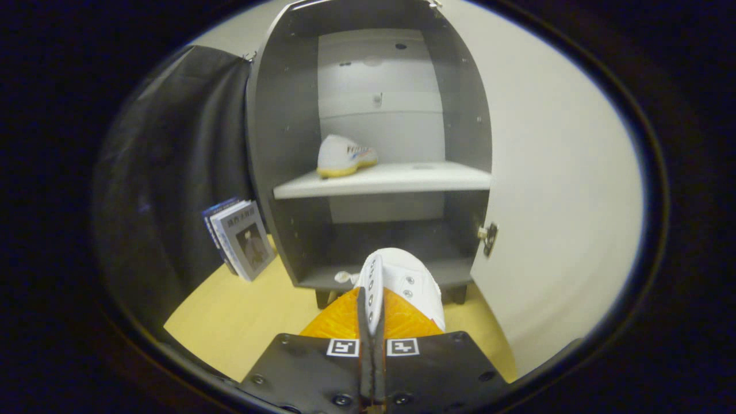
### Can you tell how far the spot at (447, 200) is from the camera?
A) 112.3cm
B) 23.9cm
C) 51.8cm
C

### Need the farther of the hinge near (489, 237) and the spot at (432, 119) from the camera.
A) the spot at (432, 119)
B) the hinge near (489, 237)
A

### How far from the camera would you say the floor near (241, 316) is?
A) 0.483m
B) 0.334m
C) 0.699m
B

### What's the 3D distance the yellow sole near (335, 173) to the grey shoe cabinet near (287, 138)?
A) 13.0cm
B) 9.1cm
A

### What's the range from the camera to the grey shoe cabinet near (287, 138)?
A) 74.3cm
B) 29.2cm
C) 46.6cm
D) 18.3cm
B

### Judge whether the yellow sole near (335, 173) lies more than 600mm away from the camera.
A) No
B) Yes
A

